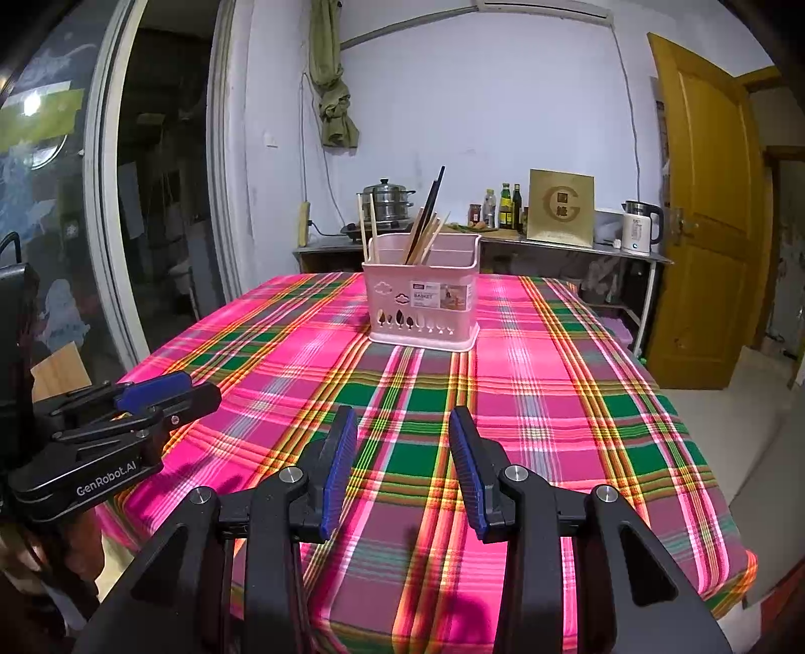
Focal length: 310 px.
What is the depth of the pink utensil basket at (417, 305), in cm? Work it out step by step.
Physical size ≈ 14.0 cm
Edge pixels: (366, 291), (475, 292)
Size in pixels = √((475 - 366)² + (292 - 291)²) = 109 px
Depth = focal length · physical size / size in pixels = 310 · 14.0 / 109 = 39.8 cm
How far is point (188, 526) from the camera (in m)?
0.05
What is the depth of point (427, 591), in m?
0.13
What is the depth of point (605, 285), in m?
1.33
